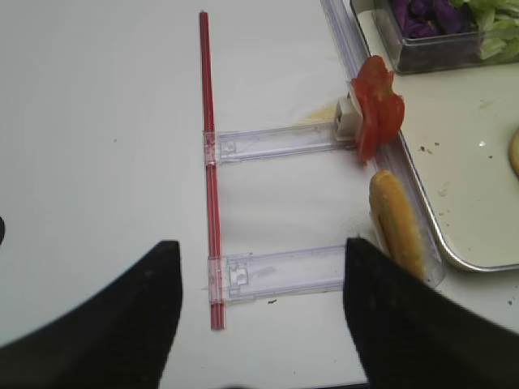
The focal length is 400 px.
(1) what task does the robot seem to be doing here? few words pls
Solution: handling or sorting food-like items
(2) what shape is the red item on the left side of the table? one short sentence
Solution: It's a long, thin, straight strip.
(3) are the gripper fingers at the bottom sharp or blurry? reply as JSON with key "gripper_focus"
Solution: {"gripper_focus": "blurry"}
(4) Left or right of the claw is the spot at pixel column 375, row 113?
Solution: right
